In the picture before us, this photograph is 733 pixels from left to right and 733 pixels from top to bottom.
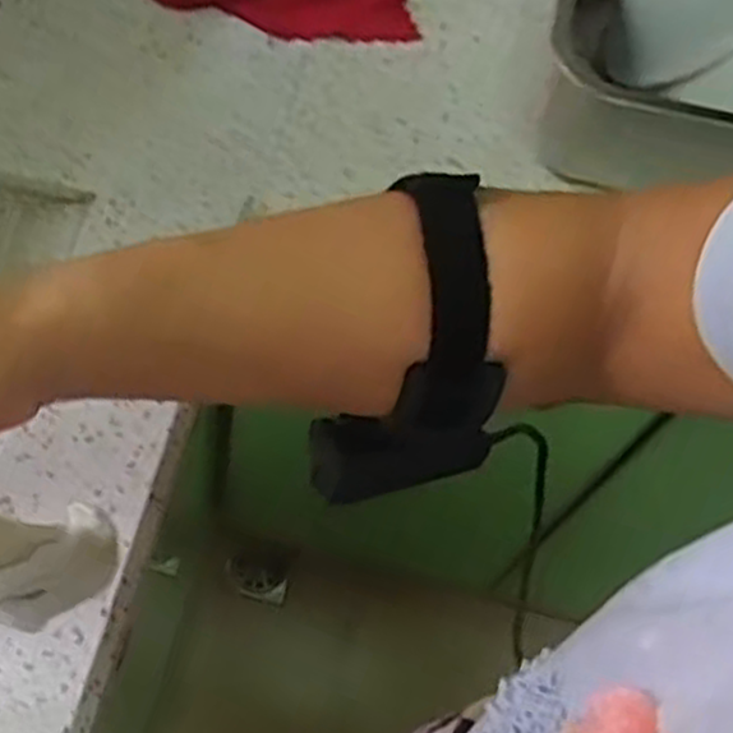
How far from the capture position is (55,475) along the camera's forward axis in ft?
1.870

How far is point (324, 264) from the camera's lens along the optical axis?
315 mm

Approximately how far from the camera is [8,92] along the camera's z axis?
2.354 ft

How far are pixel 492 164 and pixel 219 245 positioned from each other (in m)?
0.489

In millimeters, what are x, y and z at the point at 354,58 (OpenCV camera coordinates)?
(-16, -230, 785)

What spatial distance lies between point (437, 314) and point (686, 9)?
501 millimetres

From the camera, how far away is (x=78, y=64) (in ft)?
2.433

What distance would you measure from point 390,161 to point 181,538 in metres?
0.702

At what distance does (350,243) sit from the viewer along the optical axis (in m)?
0.319

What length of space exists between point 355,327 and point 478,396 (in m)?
0.059

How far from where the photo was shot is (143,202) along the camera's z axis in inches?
27.23

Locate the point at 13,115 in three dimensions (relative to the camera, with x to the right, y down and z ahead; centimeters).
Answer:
(-26.5, -18.5, 71.0)

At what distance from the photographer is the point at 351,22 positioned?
0.794 metres

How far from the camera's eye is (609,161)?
707 millimetres

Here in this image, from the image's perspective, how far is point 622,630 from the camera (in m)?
0.303

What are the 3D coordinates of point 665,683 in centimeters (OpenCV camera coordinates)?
(8.5, 9.1, 27.2)
